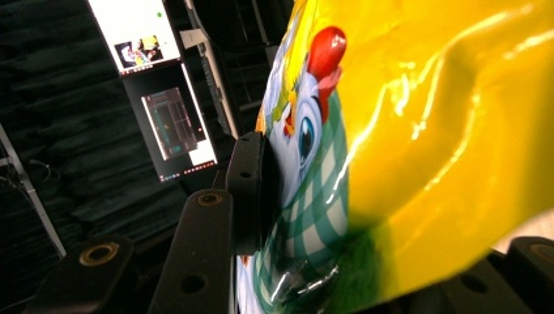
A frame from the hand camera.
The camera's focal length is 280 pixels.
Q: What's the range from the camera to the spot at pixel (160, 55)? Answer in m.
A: Roughly 1.5 m.
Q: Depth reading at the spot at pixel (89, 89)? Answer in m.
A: Maybe 1.9 m.
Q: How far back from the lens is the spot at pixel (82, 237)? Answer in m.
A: Close to 2.1 m.
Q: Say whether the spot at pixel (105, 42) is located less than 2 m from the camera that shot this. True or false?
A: True.
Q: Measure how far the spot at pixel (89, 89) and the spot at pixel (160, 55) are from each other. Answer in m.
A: Best guess: 0.7 m.
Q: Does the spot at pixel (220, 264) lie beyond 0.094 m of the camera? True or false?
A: False.
